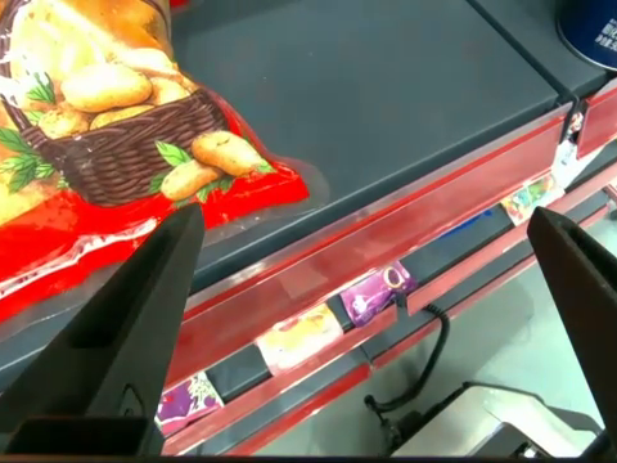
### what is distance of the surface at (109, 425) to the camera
0.068 m

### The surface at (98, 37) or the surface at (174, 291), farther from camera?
The surface at (98, 37)

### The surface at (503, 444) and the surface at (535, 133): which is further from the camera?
The surface at (503, 444)

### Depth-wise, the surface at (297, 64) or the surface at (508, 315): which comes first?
The surface at (297, 64)

